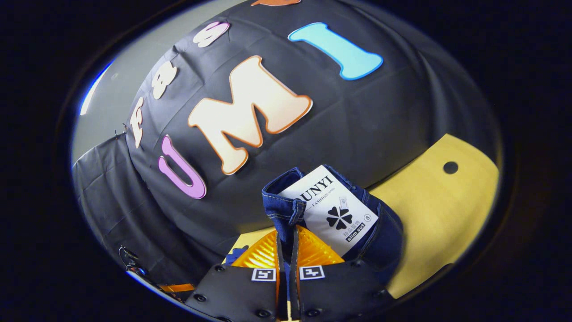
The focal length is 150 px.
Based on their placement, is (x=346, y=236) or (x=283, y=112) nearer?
(x=346, y=236)

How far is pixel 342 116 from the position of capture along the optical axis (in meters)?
0.332

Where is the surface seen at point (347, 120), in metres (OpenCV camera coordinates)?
(0.161, -0.128, 0.336)

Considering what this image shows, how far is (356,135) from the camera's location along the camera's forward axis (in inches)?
13.83

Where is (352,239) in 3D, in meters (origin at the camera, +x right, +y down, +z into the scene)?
(0.061, 0.080, 0.107)

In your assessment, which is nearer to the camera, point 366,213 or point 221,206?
point 366,213

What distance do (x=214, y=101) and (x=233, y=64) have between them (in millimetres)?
140

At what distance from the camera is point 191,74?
0.991 feet

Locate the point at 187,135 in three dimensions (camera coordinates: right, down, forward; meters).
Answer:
(-0.317, -0.105, 0.372)

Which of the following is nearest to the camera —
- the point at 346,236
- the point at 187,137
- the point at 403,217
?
the point at 346,236

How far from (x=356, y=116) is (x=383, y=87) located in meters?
0.139

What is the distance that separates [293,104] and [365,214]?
0.317 meters

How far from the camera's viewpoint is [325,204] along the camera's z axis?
0.413 ft

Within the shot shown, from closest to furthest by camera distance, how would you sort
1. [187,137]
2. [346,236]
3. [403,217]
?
[346,236] < [403,217] < [187,137]

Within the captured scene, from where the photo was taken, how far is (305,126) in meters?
0.356

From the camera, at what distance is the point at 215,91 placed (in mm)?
330

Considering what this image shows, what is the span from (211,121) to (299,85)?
269mm

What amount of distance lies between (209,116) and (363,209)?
434mm

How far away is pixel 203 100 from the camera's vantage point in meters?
0.333

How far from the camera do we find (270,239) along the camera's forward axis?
3.88 inches

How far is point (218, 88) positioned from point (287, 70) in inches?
8.01

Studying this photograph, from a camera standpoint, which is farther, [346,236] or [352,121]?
[352,121]

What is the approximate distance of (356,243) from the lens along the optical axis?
4.16 inches
